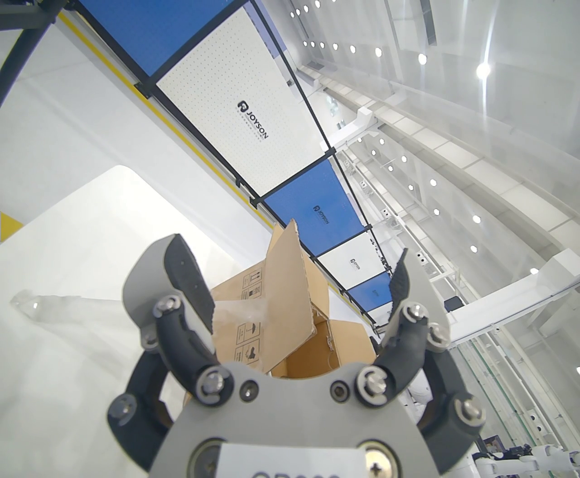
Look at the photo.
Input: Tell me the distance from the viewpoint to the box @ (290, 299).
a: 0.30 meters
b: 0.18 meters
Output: a: 0.30 meters
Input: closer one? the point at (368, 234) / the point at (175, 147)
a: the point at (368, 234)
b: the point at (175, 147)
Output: b: the point at (175, 147)
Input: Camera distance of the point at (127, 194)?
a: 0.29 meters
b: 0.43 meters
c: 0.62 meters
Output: b: 0.43 meters
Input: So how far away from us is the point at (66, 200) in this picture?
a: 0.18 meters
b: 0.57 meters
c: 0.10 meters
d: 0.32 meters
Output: d: 0.32 meters
